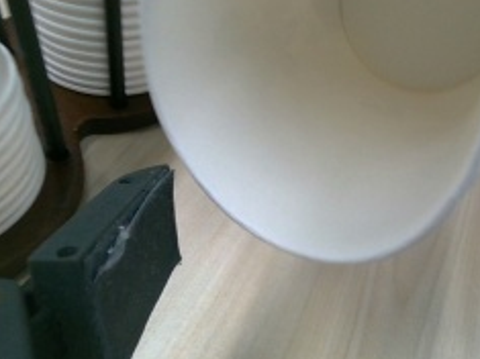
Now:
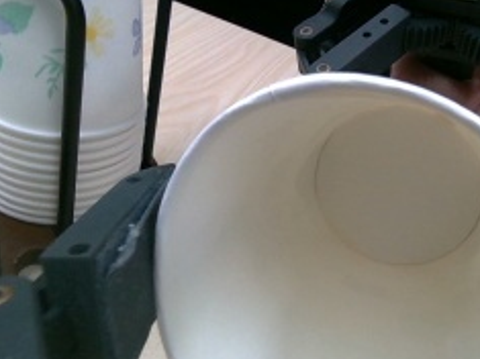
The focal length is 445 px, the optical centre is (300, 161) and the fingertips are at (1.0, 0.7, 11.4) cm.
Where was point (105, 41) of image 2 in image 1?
out of view
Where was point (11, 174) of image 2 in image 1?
[58, 41]
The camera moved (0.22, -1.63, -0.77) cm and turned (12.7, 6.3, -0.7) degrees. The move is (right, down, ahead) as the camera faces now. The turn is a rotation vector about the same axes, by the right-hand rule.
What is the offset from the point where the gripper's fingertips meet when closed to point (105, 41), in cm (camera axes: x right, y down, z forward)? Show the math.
Same point in image 1: out of view, so can't triangulate
Estimated depth ≈ 17.3 cm
Right of the camera = (x − centre x) × depth ÷ focal length = (105 − 300) × 17.3 ÷ 445 = -7.6 cm
Down from the camera = (y − centre y) × depth ÷ focal length = (41 − 161) × 17.3 ÷ 445 = -4.7 cm
From the fingertips = (right, down, depth) − fingertips = (-7.6, -4.7, 17.3) − (1.0, 0.7, 11.4) = (-8.6, -5.4, 5.9) cm
Between the fingers? no
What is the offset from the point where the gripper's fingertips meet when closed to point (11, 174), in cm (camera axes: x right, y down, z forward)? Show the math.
Same point in image 1: (58, 41)
Lens distortion: small
With the camera's turn undone = (58, 41) rotated by (-12.7, -6.3, 0.7) degrees = (2, 135)
Disparity in y = 135 − 174 = -39 px
Pixels from centre = 135 − 161 = -26 px
Depth = (focal length × move down − pixels from centre × move ahead) ÷ disparity = (445 × (-1.63) − (-26) × (-0.77)) ÷ (-39) = (-725.35 − 20.02) ÷ (-39) = -745.37 ÷ (-39) = 19.1 cm
Right of the camera ≈ -12.6 cm
Down from the camera ≈ 0.6 cm
From the fingertips = (right, down, depth) − fingertips = (-12.6, 0.6, 19.1) − (1.0, 0.7, 11.4) = (-13.6, -0.1, 7.7) cm
Between the fingers? no
